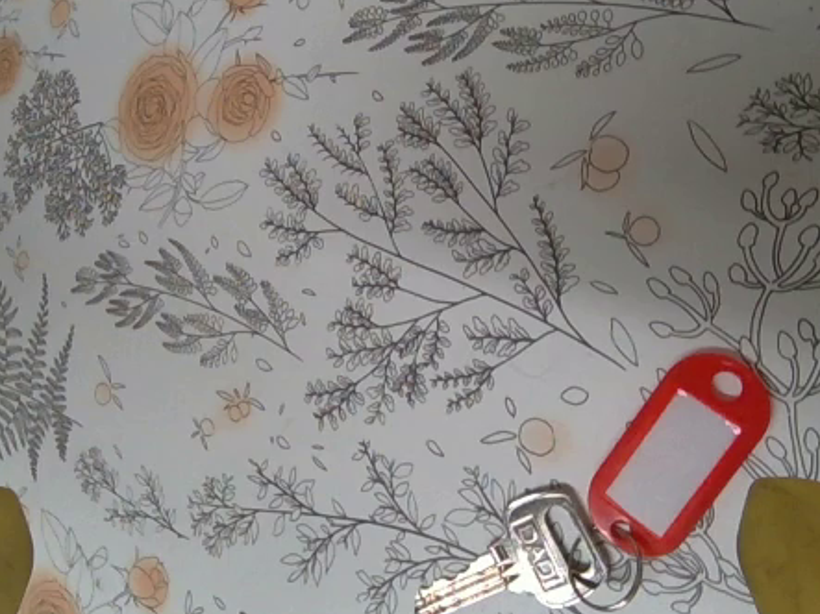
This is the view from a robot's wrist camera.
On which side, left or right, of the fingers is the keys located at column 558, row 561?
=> Right
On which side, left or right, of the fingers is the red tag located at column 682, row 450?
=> Right
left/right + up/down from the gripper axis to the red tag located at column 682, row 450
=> 65 mm right and 35 mm down
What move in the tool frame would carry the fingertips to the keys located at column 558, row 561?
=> 41 mm right, 65 mm down and 49 mm forward
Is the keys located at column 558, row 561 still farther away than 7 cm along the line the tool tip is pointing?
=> No
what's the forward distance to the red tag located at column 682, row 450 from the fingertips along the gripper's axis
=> 52 mm
